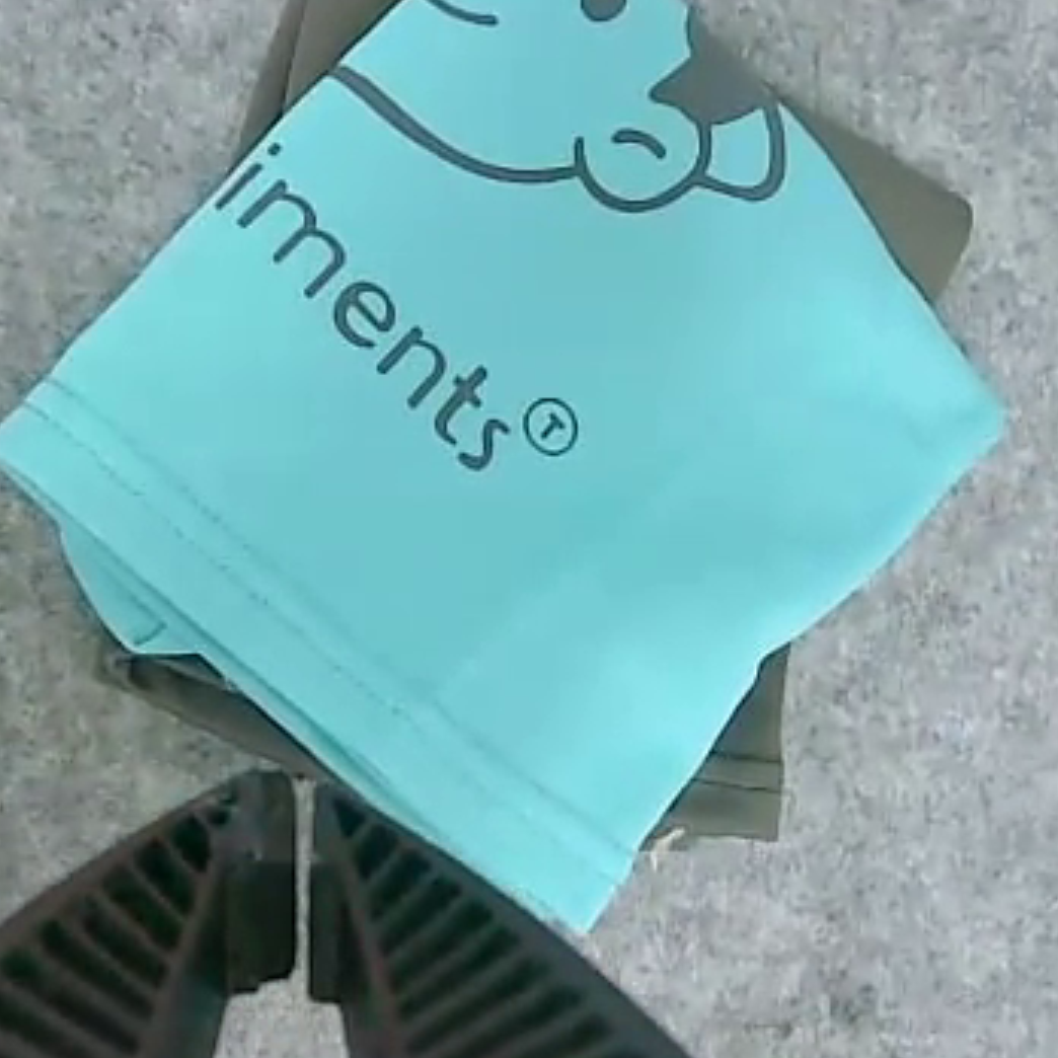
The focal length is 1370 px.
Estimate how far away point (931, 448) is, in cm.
29.1
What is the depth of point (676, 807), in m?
0.294
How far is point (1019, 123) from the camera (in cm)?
34.0
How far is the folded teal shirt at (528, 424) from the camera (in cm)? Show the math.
Real size: about 13.8 cm
Edge pixels: (241, 164), (773, 645)
Size in the image = sqrt((773 - 241)^2 + (645 - 164)^2) = 717 px
Depth = focal length * real size / size in the image = 1370 * 13.8 / 717 = 26.4 cm
